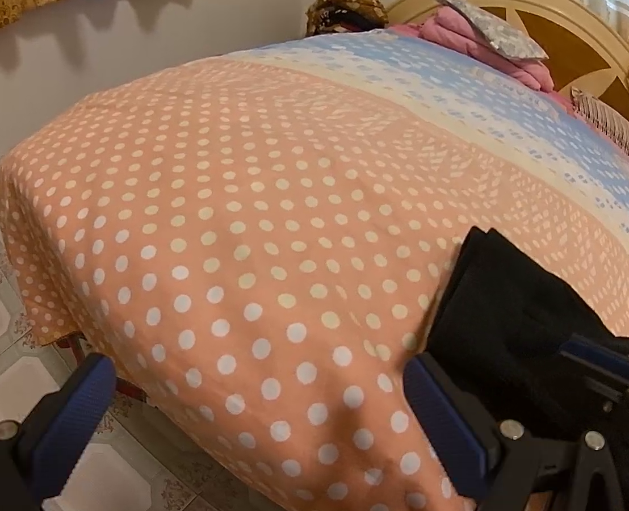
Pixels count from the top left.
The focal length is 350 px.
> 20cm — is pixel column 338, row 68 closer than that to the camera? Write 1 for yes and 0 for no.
0
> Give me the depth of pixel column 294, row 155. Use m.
0.276m
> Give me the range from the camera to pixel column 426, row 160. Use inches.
13.0in
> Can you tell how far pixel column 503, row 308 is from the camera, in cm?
18.4cm
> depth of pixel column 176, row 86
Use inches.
14.3in
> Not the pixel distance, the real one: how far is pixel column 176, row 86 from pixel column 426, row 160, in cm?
30.0cm
